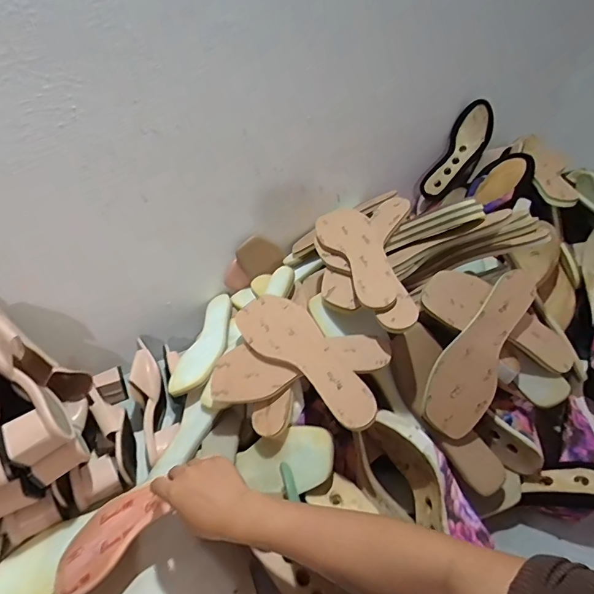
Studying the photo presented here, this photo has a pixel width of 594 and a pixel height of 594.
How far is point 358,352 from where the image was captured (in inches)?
21.09

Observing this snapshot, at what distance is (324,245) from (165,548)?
1.554 ft

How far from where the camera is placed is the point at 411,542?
33.7cm

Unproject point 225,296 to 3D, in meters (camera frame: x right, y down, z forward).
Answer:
(-0.139, -0.001, 0.799)

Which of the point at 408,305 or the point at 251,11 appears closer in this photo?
the point at 408,305

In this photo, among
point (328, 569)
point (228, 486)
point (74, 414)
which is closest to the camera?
point (328, 569)

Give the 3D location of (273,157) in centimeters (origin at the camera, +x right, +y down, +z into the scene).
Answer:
(-4.1, -24.7, 72.6)

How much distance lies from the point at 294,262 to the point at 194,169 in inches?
10.05

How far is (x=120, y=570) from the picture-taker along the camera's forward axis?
0.52m

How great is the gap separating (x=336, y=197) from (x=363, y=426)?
51.4cm

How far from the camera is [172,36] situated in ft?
1.79

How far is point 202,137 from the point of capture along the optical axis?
0.64 m

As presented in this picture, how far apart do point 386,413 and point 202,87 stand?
53.2 centimetres

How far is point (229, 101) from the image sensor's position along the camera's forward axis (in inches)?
25.04

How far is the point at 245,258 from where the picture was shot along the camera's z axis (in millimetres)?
790

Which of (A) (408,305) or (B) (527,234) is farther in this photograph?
(B) (527,234)

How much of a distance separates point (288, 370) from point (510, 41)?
2.381 feet

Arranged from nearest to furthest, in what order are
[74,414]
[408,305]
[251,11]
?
[408,305]
[251,11]
[74,414]

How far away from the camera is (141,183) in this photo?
627mm

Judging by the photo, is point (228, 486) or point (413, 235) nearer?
point (228, 486)

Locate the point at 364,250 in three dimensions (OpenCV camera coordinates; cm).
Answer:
(9.7, -6.6, 58.5)

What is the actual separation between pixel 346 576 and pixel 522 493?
1.108 ft

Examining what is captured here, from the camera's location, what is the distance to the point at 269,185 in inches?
29.50
